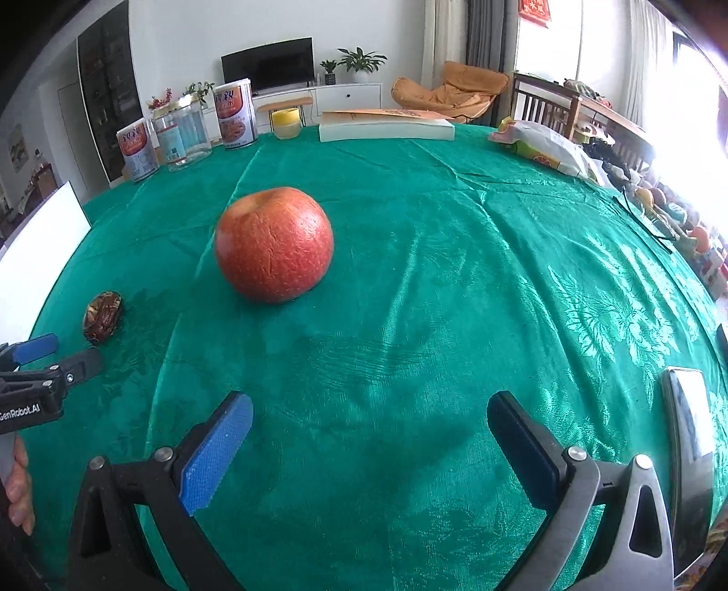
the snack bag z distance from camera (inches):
11.9
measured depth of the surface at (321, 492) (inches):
3.8
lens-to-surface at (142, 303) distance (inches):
6.4
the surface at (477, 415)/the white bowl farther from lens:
Not in the image.
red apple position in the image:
(273, 243)
